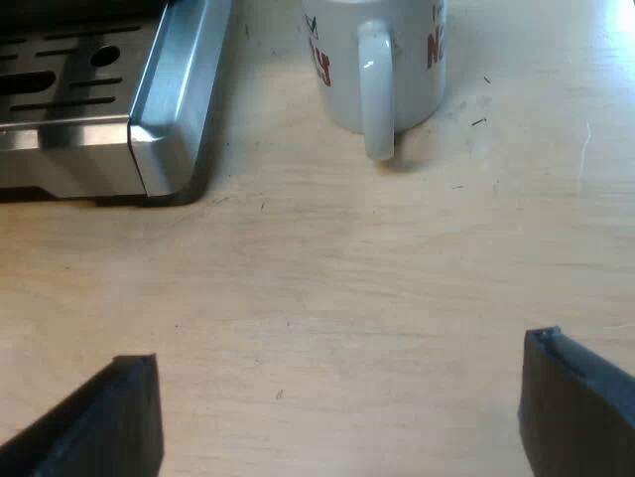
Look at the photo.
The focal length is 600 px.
the surface at column 143, row 206 z-depth = 37.0 cm
the surface at column 374, row 263 z-depth = 32.2 cm
the surface at column 139, row 292 z-depth = 33.5 cm
the surface at column 615, row 301 z-depth = 29.1 cm
the surface at column 405, row 286 z-depth = 31.2 cm
